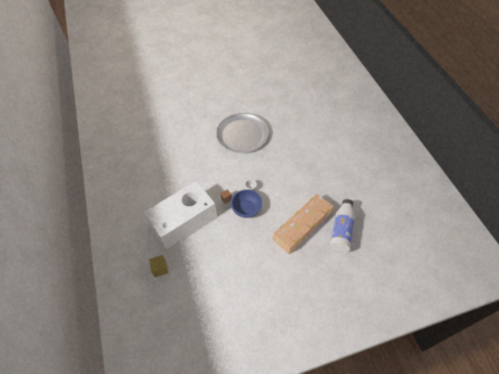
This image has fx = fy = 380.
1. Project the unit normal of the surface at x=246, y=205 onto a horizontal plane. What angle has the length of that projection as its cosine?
90 degrees
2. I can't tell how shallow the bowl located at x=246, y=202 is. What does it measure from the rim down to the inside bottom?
0.03 m
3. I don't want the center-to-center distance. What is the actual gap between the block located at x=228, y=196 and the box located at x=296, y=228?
0.17 m
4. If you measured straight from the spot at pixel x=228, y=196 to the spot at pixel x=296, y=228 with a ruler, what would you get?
0.21 m
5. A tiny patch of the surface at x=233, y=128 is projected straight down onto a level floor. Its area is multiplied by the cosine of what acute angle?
0 degrees
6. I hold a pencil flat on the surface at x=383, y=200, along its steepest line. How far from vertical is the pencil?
90 degrees
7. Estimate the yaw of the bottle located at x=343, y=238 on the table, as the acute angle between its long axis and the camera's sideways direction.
73 degrees
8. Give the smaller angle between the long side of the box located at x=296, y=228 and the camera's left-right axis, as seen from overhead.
44 degrees
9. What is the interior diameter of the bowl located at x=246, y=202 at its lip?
0.08 m
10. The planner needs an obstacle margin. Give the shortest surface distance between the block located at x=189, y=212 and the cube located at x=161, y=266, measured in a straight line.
0.03 m
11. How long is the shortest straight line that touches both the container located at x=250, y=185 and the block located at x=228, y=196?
0.05 m
